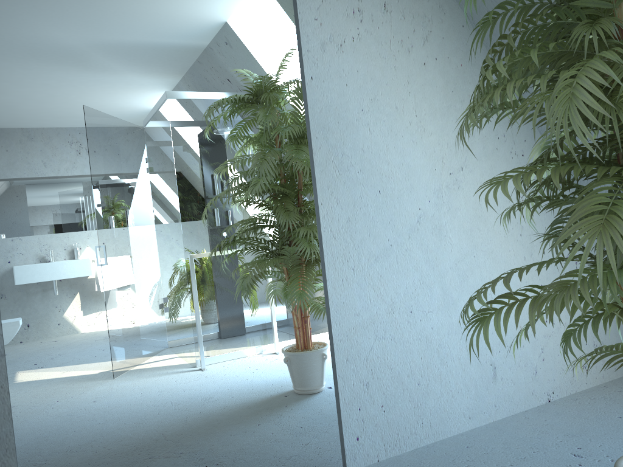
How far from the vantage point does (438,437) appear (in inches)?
90.6

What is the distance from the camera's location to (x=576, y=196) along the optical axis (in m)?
2.76

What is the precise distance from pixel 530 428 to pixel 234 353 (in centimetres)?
135

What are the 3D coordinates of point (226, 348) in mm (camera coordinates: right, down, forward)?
(-303, 407, 1915)

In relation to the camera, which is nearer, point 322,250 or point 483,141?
point 322,250

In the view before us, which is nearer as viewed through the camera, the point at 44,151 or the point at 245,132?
the point at 44,151

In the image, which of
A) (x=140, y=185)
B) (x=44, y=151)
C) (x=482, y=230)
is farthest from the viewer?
(x=482, y=230)

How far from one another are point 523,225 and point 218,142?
152 centimetres

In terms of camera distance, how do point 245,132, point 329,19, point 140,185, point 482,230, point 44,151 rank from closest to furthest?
1. point 44,151
2. point 140,185
3. point 245,132
4. point 329,19
5. point 482,230

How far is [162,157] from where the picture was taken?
6.05 ft

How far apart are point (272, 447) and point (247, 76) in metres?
1.37

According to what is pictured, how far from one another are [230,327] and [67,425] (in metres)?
0.59

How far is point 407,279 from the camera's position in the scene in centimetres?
226

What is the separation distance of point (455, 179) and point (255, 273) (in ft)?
3.36

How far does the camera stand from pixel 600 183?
1111 mm

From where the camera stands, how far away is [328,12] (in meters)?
2.14

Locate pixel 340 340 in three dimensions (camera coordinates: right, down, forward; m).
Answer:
(0.11, 0.42, 2.11)

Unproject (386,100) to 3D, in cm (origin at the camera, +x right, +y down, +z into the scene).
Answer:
(31, -56, 225)

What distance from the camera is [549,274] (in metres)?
2.64

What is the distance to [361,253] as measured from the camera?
2167 millimetres

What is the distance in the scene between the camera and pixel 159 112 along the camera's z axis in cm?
184

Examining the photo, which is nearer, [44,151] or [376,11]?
[44,151]

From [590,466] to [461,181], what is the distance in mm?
1219
